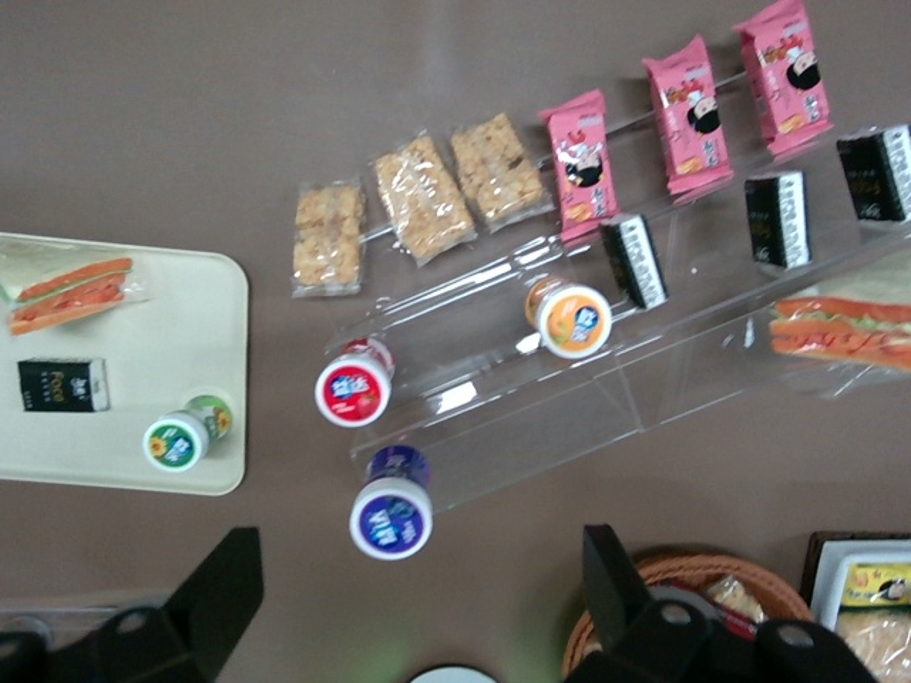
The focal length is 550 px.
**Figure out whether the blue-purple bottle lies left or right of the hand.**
left

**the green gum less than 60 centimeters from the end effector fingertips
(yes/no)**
yes

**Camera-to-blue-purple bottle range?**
approximately 37.0 centimeters

